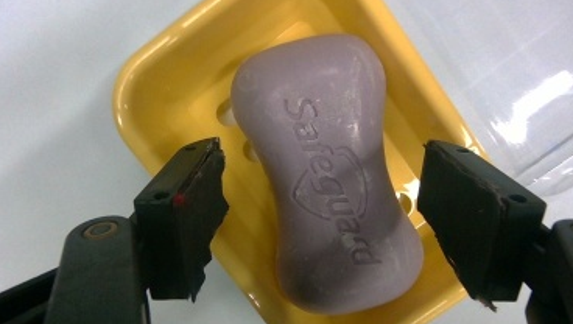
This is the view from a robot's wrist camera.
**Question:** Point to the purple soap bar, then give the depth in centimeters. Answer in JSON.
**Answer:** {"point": [327, 176], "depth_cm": 9.8}

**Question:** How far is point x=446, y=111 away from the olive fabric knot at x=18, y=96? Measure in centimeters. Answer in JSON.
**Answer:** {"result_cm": null}

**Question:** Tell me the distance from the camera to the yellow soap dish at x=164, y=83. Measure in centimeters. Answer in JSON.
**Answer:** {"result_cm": 11.5}

